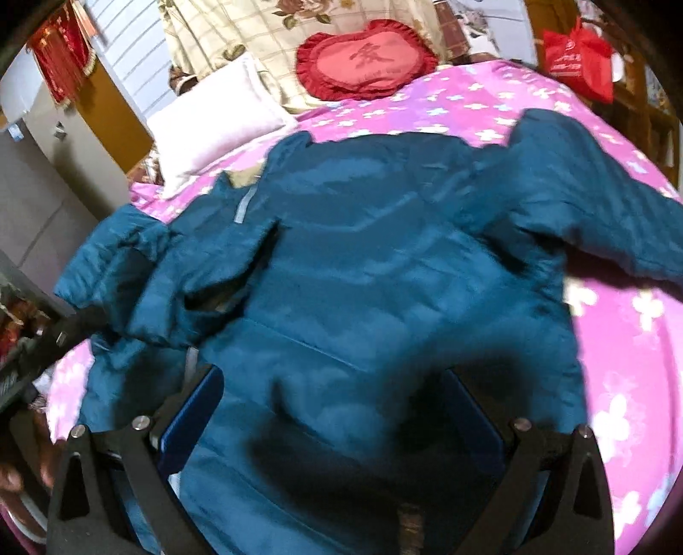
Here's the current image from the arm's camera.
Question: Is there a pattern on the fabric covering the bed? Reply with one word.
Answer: Yes

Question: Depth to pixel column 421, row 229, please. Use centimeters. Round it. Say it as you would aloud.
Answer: eighteen centimetres

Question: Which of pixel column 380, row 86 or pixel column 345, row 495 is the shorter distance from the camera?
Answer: pixel column 345, row 495

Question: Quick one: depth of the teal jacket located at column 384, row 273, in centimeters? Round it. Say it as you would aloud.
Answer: seventeen centimetres

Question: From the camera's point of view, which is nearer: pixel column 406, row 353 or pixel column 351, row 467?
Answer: pixel column 351, row 467

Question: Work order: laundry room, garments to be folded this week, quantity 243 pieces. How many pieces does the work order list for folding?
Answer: The work order lists 243 pieces for folding.

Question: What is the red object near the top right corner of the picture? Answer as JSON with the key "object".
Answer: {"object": "bag"}

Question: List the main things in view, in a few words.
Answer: Jacket, bed sheet, pillow, heart-shaped cushion, red bag, gripper

